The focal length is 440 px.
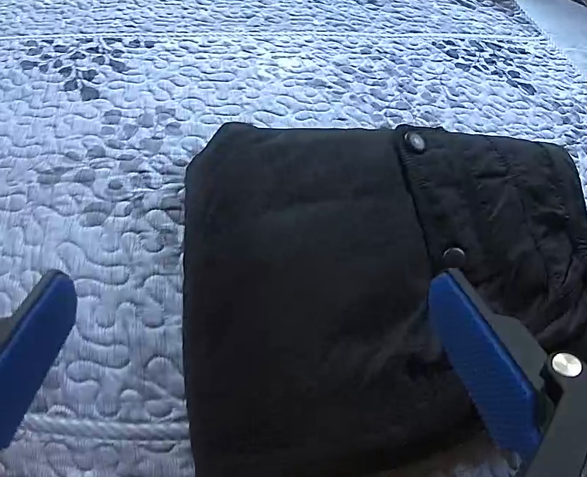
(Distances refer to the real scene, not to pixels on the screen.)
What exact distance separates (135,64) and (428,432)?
48.4 centimetres

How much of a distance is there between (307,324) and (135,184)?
0.211 metres

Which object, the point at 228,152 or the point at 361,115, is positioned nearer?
the point at 228,152

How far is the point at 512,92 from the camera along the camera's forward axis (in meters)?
0.545

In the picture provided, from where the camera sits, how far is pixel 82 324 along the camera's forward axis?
0.919 feet

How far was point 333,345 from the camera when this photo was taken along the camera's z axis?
9.44 inches

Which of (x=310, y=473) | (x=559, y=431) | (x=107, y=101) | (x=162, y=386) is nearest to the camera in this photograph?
(x=559, y=431)

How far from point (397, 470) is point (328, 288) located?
0.486 ft

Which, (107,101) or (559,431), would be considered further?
(107,101)

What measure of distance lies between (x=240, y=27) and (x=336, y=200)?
41.1cm

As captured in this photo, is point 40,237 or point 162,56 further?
point 162,56

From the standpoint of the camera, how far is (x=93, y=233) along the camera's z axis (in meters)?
0.325

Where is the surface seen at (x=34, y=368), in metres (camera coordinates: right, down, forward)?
(-0.060, 0.034, 0.088)

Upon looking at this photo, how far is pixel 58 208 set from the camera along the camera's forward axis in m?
0.329

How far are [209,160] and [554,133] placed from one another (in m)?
0.469

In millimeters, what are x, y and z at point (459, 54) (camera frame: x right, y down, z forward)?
(262, -270, 591)

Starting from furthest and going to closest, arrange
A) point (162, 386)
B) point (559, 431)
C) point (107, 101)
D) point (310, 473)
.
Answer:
point (107, 101)
point (162, 386)
point (310, 473)
point (559, 431)

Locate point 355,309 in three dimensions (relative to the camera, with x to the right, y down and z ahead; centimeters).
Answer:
(3.6, 4.1, 24.7)

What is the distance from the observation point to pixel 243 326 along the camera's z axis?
0.246 meters

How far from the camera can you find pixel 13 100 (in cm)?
39.7

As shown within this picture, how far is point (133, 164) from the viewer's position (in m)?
0.375

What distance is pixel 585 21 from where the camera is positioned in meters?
0.773

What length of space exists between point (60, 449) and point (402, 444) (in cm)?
21.2
